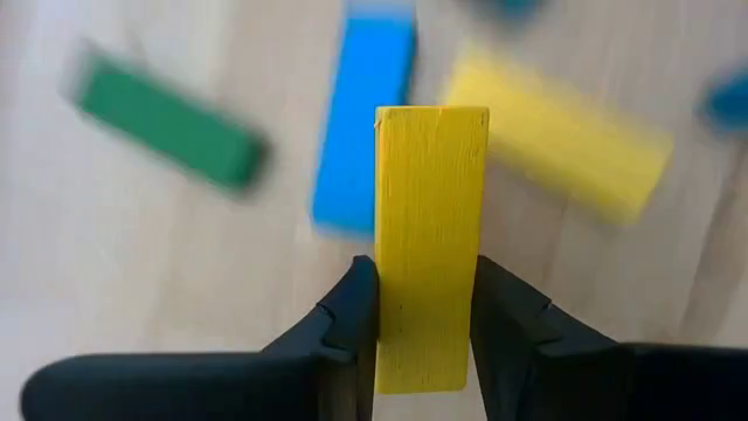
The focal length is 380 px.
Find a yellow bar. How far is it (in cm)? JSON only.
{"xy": [433, 138], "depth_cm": 8.6}
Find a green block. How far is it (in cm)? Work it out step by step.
Pixel: (170, 123)
Edge pixels: (83, 75), (256, 169)
Size in the image = √((256 - 83)² + (169 - 75)²) = 197 px
Physical size ≈ 7.4 cm
Depth = focal length · physical size / size in the image = 380 · 7.4 / 197 = 14.3 cm
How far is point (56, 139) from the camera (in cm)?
16.1
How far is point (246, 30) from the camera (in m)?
0.15
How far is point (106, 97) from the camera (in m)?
0.14
